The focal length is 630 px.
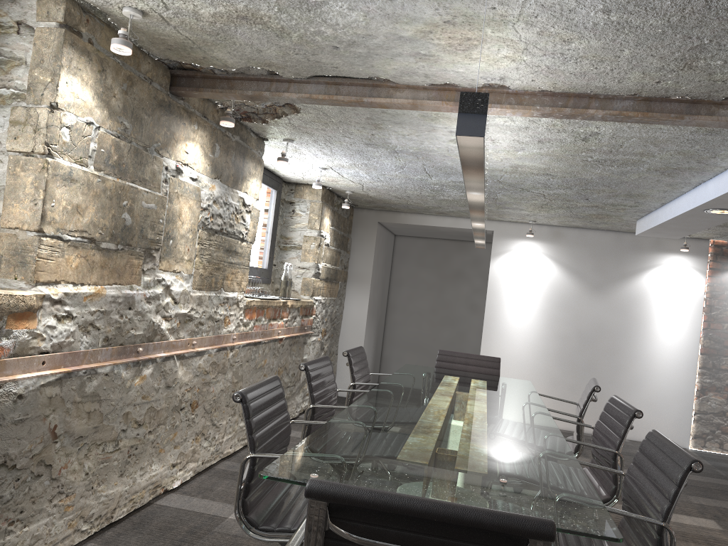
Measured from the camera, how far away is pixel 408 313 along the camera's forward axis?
27.6 ft

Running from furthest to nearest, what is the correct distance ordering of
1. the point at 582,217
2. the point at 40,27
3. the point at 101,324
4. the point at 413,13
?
the point at 582,217 > the point at 101,324 > the point at 40,27 > the point at 413,13

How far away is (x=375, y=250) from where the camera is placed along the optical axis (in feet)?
23.5

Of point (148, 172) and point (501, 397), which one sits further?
point (501, 397)

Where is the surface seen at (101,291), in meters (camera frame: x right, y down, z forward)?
(-1.10, 0.08, 2.63)

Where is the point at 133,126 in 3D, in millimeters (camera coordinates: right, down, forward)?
(-1001, -637, 2736)

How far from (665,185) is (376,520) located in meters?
3.76

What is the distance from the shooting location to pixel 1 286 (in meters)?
2.25

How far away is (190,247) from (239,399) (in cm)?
151

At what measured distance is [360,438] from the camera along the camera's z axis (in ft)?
7.11

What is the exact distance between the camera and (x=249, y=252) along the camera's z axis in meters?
4.19

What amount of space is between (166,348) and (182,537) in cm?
89

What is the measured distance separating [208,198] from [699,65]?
2.43m

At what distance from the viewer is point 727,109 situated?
2580 millimetres

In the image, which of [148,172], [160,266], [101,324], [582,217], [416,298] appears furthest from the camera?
[416,298]

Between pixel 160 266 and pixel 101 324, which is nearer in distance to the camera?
pixel 101 324

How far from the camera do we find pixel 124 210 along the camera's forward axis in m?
2.73

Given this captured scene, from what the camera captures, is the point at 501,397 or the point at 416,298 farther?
the point at 416,298

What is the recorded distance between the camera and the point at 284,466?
5.68 ft

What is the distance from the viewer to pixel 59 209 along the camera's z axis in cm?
232

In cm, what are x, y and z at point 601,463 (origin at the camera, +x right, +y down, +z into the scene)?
(113, 90, 300)

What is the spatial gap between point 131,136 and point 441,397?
1954 millimetres

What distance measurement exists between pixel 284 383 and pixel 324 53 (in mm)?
3303
